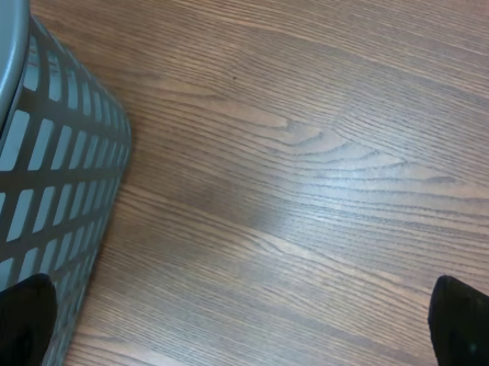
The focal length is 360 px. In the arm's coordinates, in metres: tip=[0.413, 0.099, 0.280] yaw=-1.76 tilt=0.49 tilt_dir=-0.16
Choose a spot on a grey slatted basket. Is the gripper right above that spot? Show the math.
Grey slatted basket: at (9, 119)
Where the gripper would land: (241, 211)
Error right in the image ≈ -0.089 m
Error up in the image ≈ 0.054 m
Image right, in the arm's axes = (cos(yaw), sin(yaw)) = (cos(-1.76), sin(-1.76)) = (-0.188, -0.982)
Image up, in the arm's axes = (-sin(yaw), cos(yaw)) = (0.982, -0.188)
Move = error right × image right + error up × image up = -0.089 × (-0.188, -0.982) + 0.054 × (0.982, -0.188) = (0.070, 0.077) m
Target = tip + move = (0.413, 0.099) + (0.070, 0.077) = (0.483, 0.176) m
Length of the move = √(0.070² + 0.077²) = 0.104 m
Lined up (within 0.02 m)? 0.104 ≥ 0.02, so no
